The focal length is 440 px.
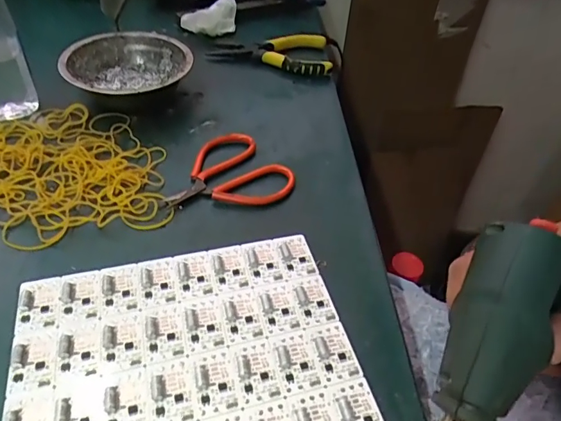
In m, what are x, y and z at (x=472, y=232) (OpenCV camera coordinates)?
(0.486, 0.056, 1.116)

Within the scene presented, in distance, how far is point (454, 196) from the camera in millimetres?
1010

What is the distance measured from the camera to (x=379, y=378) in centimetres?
27.4

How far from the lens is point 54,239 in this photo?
13.05 inches

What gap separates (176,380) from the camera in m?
0.262

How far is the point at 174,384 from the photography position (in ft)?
0.853

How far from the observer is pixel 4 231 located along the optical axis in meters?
0.330

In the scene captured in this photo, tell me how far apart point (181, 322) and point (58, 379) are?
0.252 feet

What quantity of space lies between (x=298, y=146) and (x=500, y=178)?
748mm

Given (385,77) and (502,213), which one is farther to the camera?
(502,213)

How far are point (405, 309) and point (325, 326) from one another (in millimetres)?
199

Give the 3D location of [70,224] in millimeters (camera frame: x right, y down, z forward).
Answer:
(-161, 11, 337)

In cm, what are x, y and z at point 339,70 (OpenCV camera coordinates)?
(10.5, -24.7, 77.6)

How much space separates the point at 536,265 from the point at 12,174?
0.381 meters

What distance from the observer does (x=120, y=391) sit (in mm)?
255

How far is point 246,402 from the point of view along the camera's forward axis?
257 millimetres

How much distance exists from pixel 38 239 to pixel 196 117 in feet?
0.628

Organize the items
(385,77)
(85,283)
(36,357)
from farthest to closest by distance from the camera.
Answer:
(385,77), (85,283), (36,357)

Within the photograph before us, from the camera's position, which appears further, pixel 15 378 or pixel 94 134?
pixel 94 134

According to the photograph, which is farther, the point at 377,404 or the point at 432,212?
the point at 432,212

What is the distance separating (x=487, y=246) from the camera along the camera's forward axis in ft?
0.651

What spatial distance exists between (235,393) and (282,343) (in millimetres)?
44

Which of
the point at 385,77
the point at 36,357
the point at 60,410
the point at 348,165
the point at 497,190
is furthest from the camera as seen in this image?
the point at 497,190
